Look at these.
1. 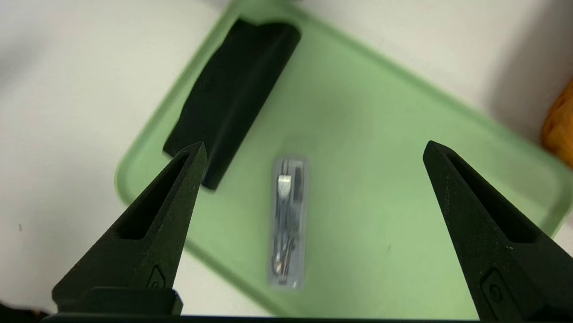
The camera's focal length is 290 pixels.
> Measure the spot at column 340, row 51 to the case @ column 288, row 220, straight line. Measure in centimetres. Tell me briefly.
18.4 cm
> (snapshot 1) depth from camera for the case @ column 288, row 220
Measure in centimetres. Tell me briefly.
It's 28.3 cm away.
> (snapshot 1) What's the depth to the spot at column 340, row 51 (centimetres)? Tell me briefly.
Estimated at 30.7 cm.
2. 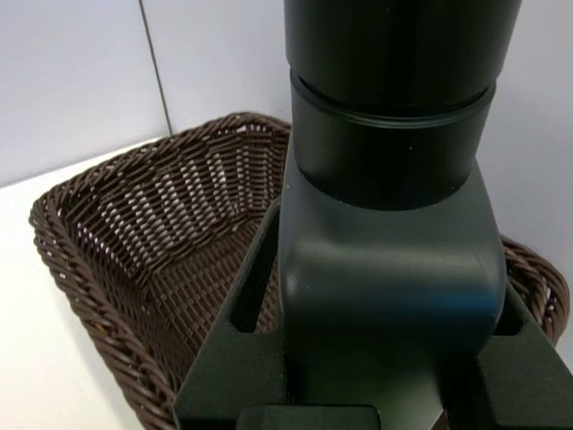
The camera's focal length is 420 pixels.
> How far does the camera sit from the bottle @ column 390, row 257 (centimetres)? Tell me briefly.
The bottle @ column 390, row 257 sits about 6.8 cm away.
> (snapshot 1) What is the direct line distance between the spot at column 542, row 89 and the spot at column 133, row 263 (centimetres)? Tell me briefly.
Approximately 37.9 cm.
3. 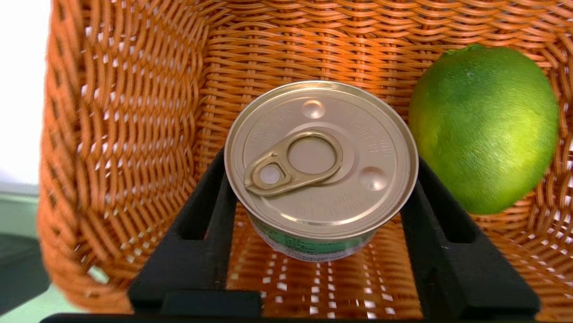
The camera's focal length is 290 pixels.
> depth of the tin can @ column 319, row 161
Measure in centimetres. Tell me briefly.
About 10.9 cm from the camera.
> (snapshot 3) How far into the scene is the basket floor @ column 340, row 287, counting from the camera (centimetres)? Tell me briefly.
The depth is 12.8 cm.
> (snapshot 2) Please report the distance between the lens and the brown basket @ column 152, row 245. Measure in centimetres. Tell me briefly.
Looks like 36.8 cm.
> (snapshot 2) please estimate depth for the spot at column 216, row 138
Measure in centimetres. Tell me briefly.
Its depth is about 38.8 cm.
